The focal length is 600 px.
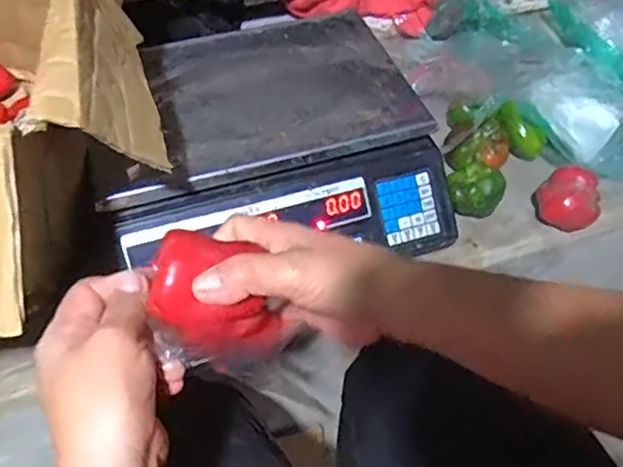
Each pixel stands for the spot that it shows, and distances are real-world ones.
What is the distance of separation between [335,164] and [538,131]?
0.863 ft

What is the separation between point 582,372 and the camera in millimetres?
309

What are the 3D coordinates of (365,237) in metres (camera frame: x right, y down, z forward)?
(0.055, 0.004, 0.596)

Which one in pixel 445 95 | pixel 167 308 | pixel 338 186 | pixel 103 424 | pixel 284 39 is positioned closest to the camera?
pixel 103 424

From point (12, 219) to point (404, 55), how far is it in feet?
2.032

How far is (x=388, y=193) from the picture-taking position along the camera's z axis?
23.49 inches

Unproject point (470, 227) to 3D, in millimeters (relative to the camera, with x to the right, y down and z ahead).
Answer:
(176, -7, 655)

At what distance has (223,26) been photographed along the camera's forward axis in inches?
32.51

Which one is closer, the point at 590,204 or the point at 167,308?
the point at 167,308

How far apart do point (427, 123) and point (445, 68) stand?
17.6 cm

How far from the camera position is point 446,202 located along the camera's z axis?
0.612 metres

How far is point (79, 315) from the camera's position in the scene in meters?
0.327

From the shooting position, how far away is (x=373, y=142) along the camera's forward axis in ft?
1.925

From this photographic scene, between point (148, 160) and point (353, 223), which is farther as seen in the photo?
point (353, 223)

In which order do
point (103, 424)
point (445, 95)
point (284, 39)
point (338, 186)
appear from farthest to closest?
1. point (445, 95)
2. point (284, 39)
3. point (338, 186)
4. point (103, 424)

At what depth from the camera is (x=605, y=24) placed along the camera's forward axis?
76.4 cm

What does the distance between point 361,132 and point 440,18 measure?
0.334m

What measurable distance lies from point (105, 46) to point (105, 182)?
17.2 cm

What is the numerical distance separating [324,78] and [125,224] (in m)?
0.257

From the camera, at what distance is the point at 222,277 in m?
0.303

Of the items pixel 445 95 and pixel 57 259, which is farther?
pixel 445 95

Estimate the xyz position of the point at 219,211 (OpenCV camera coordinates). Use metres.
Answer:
(-0.086, -0.021, 0.568)

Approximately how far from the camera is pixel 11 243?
35.1 centimetres
